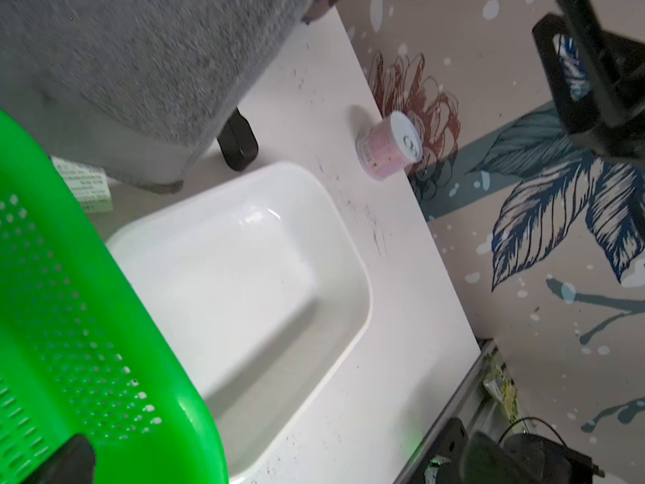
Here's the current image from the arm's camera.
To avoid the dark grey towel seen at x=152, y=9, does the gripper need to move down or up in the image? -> down
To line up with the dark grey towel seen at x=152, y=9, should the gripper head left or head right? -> left
